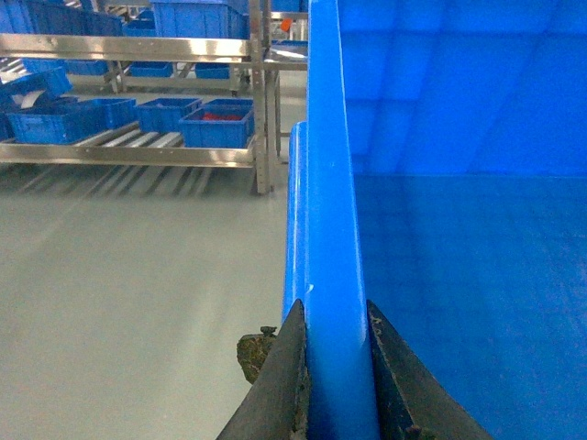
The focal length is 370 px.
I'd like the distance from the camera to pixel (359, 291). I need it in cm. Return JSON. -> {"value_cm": 9}
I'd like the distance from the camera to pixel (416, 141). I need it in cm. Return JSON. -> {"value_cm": 30}
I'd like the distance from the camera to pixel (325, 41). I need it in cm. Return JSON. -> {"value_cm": 17}
